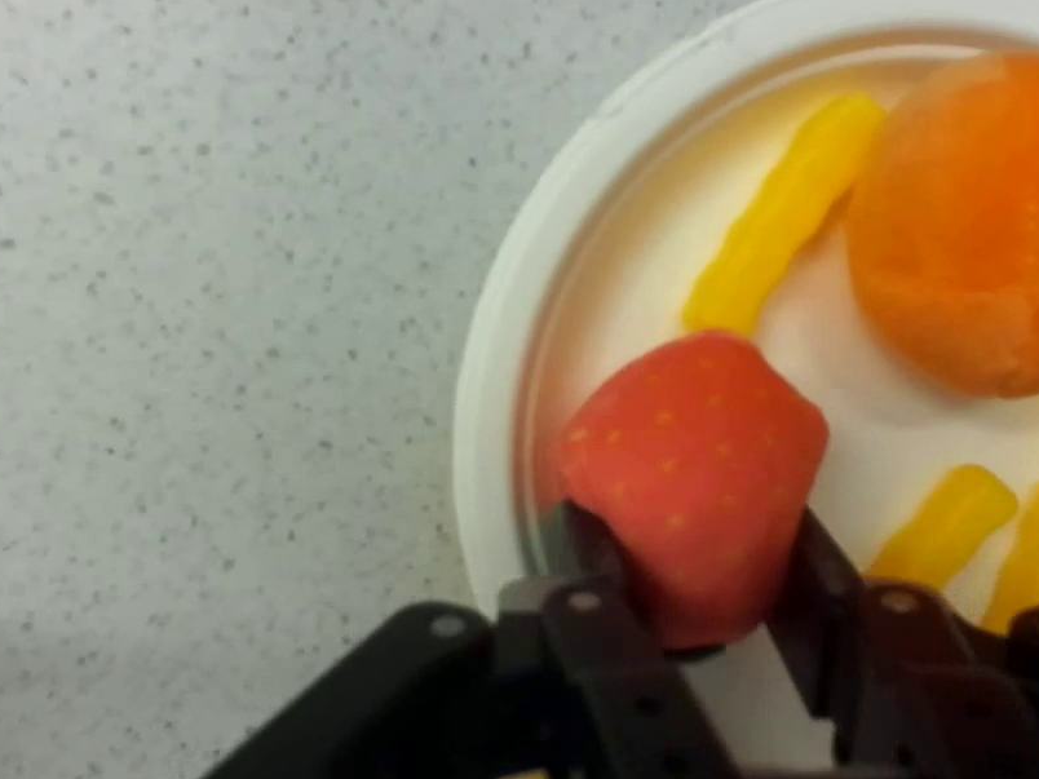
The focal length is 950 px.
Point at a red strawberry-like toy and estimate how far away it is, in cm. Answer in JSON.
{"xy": [690, 448], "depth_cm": 14.8}
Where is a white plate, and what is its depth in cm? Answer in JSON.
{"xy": [639, 197], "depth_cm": 17.1}
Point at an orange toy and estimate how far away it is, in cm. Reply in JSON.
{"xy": [1030, 206], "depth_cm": 14.2}
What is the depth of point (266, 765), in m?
0.096
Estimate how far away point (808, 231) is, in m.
0.175
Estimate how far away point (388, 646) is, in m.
0.116
